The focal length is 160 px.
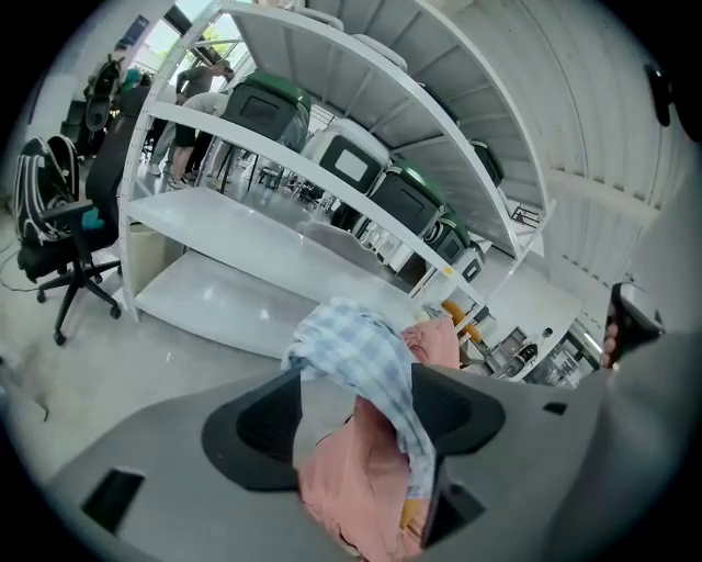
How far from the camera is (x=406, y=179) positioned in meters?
0.562

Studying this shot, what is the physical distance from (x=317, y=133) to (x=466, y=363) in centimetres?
179.5

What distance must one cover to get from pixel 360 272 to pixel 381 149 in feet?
2.750

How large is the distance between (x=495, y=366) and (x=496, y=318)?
118.4cm

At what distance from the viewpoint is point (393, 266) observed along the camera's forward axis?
382.3 cm

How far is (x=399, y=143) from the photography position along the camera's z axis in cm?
74.0

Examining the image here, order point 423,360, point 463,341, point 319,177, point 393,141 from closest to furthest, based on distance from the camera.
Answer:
point 423,360, point 319,177, point 393,141, point 463,341

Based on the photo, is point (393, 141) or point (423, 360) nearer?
point (423, 360)

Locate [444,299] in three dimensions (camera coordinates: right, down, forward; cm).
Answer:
(90.8, 16.1, 151.9)

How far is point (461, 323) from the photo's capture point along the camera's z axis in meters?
1.093

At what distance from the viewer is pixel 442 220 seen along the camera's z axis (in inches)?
29.58

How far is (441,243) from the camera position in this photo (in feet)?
2.516

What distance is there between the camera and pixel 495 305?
359.4 centimetres

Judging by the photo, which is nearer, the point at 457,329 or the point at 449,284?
the point at 457,329

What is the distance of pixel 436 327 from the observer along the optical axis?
498mm

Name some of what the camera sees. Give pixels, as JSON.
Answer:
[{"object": "cloth", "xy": [362, 350]}]

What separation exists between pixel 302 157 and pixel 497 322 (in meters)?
5.120

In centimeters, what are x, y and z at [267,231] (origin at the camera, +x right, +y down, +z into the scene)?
(-49.6, -29.9, 86.6)
